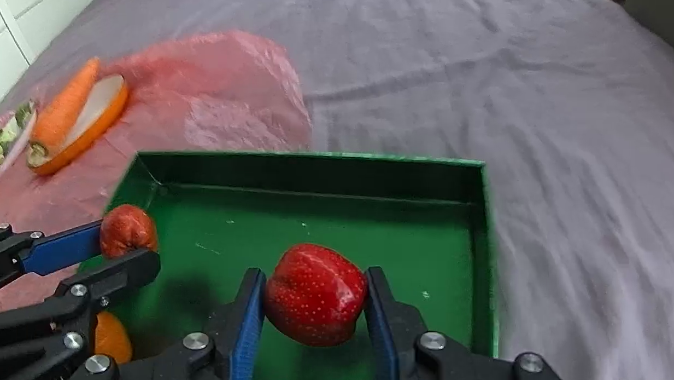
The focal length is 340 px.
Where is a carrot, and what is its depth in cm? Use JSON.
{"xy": [54, 122], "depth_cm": 31.2}
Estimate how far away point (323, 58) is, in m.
0.30
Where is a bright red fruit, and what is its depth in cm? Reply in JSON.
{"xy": [127, 229], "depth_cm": 14.3}
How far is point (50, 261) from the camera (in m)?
0.13
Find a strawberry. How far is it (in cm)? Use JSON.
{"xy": [315, 291], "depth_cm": 10.2}
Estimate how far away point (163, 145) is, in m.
0.25
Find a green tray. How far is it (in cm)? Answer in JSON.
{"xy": [227, 214], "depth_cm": 20.4}
